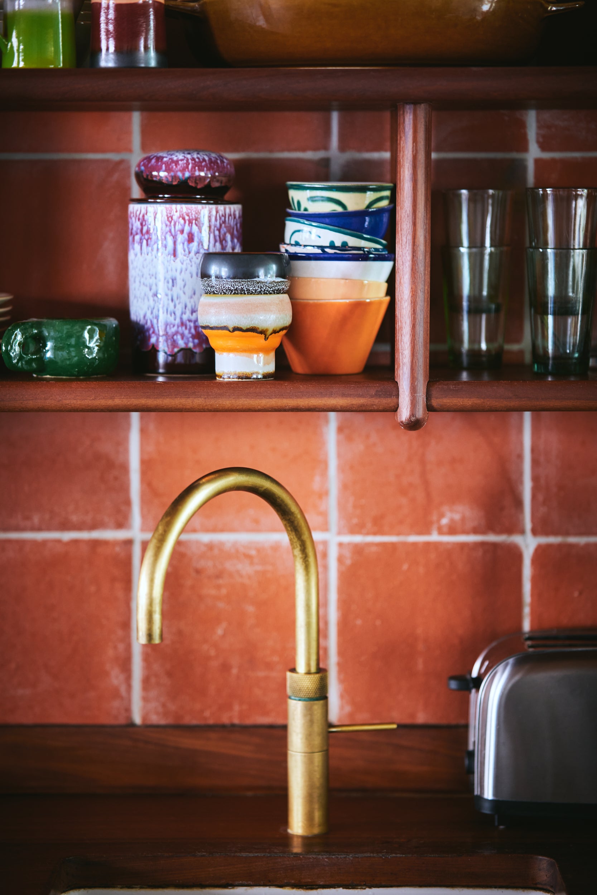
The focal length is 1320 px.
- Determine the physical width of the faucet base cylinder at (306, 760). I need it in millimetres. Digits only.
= 40
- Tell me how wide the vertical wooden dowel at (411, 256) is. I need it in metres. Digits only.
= 0.028
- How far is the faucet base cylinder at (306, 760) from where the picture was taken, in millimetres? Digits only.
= 1389
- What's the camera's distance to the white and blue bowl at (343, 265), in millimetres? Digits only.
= 1311
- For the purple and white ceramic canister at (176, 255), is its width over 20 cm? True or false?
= False.
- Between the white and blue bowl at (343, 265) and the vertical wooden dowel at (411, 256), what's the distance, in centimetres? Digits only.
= 7.7
